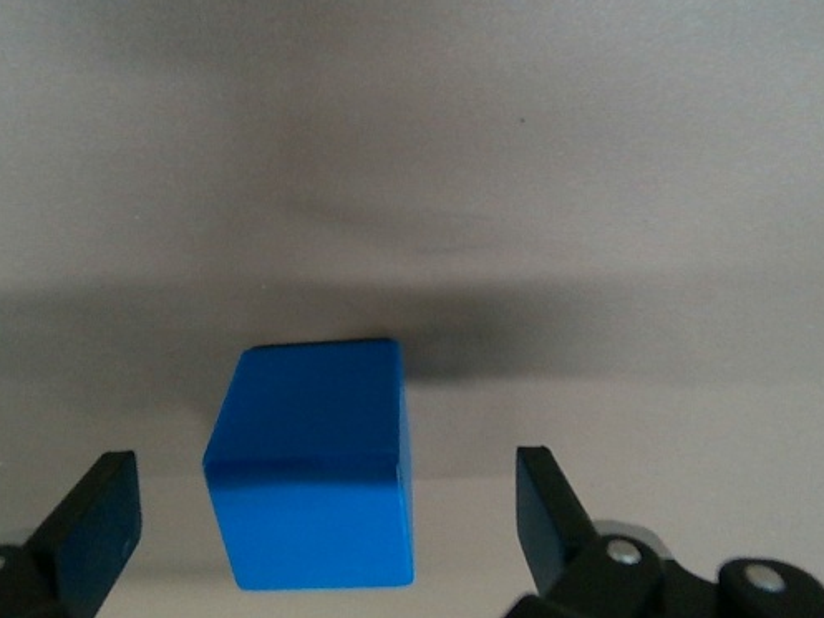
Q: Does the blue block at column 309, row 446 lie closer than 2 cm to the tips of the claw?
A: yes
